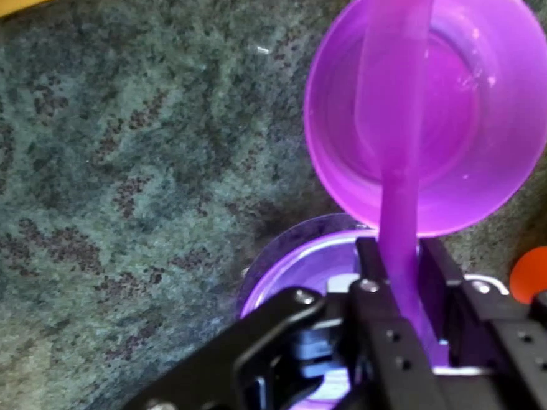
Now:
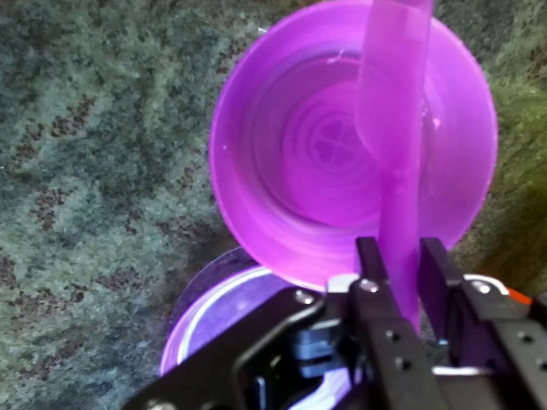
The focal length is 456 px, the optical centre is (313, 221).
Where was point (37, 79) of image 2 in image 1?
[116, 77]
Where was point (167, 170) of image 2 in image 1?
[232, 154]
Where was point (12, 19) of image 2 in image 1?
[93, 24]
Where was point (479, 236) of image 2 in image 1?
[522, 199]
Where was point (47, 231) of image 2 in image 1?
[128, 217]
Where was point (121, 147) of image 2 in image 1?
[191, 135]
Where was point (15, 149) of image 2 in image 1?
[99, 143]
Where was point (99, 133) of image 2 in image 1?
[172, 123]
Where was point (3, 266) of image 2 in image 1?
[89, 253]
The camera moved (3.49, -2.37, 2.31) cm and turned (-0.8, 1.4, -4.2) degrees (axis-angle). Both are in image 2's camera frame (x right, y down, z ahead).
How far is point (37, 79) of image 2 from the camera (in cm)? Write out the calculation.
Same point in image 1: (116, 77)
Lens distortion: small
Without the rotation = (116, 77) rotated by (0.8, -1.4, 4.2) degrees = (113, 54)
Parallax in x = 113 - 37 = 76 px
Pixels from centre = 113 - 313 = -200 px
Depth = (focal length * move right - pixels from centre * move ahead) / parallax = (456 * 3.49 - (-200) * 2.31) / 76 = (1591.44 - (-462)) / 76 = 2053.44 / 76 = 27.0 cm
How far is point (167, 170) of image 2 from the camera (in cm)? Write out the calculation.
Same point in image 1: (232, 154)
Lens distortion: small
Without the rotation = (232, 154) rotated by (0.8, -1.4, 4.2) degrees = (226, 141)
Parallax in x = 226 - 167 = 59 px
Pixels from centre = 226 - 313 = -87 px
Depth = (focal length * move right - pixels from centre * move ahead) / parallax = (456 * 3.49 - (-87) * 2.31) / 59 = (1591.44 - (-200.97)) / 59 = 1792.41 / 59 = 30.4 cm
